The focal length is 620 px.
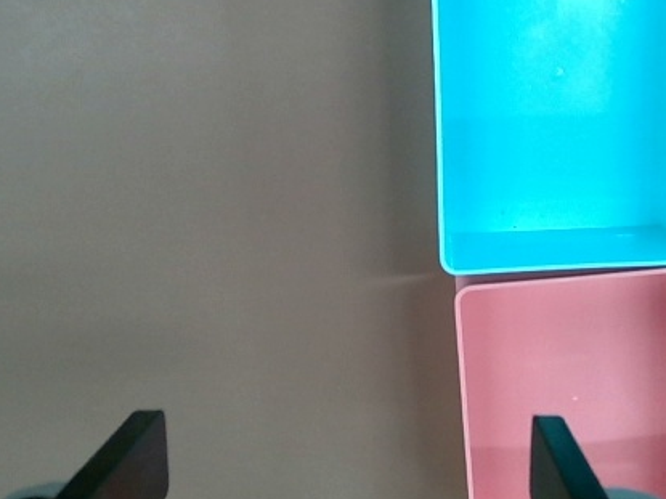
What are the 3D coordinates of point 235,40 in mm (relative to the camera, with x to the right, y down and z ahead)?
(-90, -193, 573)

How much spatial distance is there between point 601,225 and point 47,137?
541mm

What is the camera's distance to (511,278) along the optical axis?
1.721ft

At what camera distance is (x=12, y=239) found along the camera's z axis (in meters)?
0.644

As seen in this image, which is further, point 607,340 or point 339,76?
point 607,340

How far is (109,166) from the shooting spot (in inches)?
24.23

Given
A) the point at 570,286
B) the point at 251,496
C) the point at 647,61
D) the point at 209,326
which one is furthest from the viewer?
the point at 251,496

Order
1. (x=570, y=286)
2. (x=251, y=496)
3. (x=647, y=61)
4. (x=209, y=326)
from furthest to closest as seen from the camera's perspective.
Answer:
(x=251, y=496) > (x=209, y=326) > (x=570, y=286) > (x=647, y=61)

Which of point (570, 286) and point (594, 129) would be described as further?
point (570, 286)

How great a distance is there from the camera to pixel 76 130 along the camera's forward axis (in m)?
0.610

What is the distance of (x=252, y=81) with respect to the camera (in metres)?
0.581

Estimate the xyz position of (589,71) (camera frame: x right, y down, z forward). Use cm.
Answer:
(23.9, -16.6, 54.8)

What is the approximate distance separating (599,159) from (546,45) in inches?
4.71

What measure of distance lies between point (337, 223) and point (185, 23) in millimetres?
234

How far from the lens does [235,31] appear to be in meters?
0.571

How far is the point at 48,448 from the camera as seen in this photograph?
0.700m

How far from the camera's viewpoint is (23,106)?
0.609m

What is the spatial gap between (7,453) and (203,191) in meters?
0.359

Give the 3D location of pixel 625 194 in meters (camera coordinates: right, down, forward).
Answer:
(0.282, -0.052, 0.572)

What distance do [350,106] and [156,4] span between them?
7.90 inches

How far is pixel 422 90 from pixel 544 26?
4.99 inches

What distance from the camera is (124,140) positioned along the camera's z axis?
0.607 meters

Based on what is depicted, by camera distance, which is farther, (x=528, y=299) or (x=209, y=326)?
(x=209, y=326)
